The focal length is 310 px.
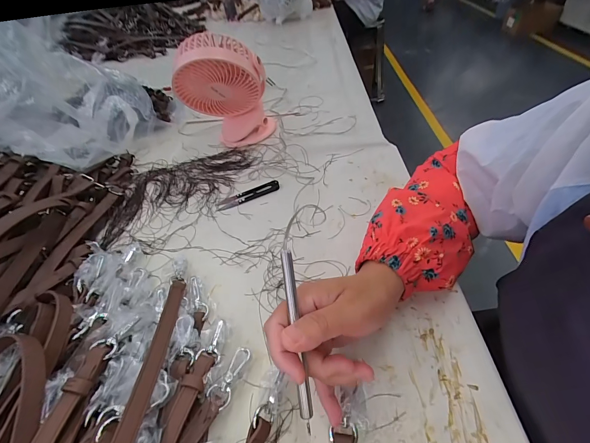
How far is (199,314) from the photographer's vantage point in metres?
0.339

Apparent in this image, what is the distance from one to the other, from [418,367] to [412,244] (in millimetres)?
113

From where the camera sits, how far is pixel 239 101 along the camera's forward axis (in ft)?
1.676

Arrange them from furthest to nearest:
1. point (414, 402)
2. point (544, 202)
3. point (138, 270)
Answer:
point (138, 270)
point (414, 402)
point (544, 202)

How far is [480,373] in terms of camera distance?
0.881 feet

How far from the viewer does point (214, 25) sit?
112.7cm

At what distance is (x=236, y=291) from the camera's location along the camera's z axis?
36.2 centimetres

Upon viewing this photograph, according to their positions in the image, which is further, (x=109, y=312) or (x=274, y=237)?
(x=274, y=237)

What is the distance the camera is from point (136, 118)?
536mm

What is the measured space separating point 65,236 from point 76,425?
251mm

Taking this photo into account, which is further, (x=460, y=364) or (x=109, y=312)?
(x=109, y=312)

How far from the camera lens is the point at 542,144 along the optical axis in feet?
0.790

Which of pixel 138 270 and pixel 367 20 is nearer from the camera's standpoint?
pixel 138 270

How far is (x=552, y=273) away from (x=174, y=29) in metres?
1.191

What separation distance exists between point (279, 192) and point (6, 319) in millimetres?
350

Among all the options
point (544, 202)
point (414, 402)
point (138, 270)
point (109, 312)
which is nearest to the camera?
point (544, 202)

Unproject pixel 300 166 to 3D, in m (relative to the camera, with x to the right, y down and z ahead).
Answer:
(0.009, -0.092, 0.512)

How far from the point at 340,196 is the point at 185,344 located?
11.03 inches

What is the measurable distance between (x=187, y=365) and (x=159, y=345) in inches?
1.55

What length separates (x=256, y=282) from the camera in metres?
0.367

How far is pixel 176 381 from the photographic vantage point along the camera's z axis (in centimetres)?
26.4

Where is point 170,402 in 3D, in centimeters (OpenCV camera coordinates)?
(-10.6, 15.4, 26.1)

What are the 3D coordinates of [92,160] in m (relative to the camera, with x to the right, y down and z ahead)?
(-0.328, -0.100, 0.497)
